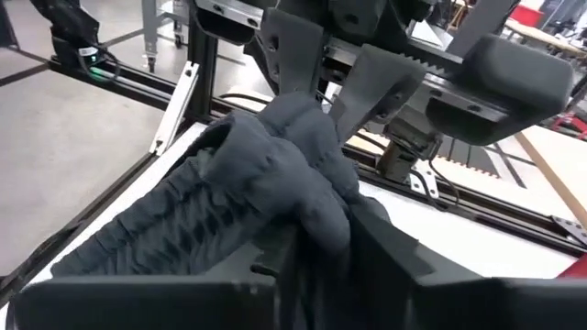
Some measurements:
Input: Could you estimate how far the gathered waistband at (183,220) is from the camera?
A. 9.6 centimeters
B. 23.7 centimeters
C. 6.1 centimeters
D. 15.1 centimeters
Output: A
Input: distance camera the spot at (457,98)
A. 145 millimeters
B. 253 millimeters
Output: A
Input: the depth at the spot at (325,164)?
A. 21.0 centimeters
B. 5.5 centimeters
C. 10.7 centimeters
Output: C
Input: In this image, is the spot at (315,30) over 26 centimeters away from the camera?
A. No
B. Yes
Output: A
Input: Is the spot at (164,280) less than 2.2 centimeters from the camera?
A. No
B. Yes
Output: A
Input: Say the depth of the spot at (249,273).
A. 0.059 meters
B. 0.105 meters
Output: A
